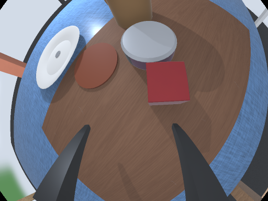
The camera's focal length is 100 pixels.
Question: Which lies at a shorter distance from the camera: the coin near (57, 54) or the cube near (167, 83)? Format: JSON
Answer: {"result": "cube"}

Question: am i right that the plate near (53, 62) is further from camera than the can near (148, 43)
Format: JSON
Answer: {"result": true}

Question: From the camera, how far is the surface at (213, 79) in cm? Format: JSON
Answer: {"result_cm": 13.1}

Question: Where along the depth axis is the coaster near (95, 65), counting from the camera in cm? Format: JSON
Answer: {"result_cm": 16.9}

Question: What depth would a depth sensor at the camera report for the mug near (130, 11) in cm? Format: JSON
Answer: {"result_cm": 12.7}

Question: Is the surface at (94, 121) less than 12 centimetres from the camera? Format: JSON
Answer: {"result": false}

